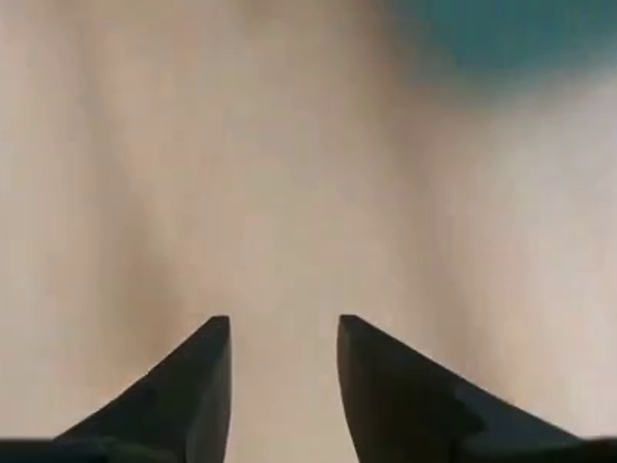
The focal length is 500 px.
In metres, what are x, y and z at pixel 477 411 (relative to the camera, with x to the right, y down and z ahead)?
(0.022, 0.023, 0.066)

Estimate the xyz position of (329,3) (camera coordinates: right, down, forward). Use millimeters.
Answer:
(9, -109, 243)

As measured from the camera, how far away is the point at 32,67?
0.645 feet

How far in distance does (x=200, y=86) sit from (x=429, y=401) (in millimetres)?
185

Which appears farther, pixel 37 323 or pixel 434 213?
pixel 434 213

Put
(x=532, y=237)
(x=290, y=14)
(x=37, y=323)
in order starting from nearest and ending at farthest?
(x=37, y=323) → (x=290, y=14) → (x=532, y=237)

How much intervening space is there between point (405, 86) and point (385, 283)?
0.096 m

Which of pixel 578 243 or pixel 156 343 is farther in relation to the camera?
pixel 578 243

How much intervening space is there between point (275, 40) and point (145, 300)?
0.435 feet

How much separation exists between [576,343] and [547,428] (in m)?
0.221

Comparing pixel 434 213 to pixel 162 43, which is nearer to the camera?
pixel 162 43

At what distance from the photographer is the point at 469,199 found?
0.826ft

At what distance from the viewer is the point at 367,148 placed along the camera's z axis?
9.40 inches

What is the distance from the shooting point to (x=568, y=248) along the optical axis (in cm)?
26.6

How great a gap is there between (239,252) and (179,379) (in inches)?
5.62

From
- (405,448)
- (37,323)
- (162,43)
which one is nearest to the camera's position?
(405,448)

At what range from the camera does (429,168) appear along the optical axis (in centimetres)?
24.8

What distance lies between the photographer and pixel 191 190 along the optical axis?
8.27 inches

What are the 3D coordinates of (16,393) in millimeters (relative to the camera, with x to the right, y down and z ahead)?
(-114, 63, 177)

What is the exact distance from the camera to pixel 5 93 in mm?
192

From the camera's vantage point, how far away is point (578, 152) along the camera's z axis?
275mm

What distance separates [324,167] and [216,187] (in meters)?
0.051

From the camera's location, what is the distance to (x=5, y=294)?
181mm
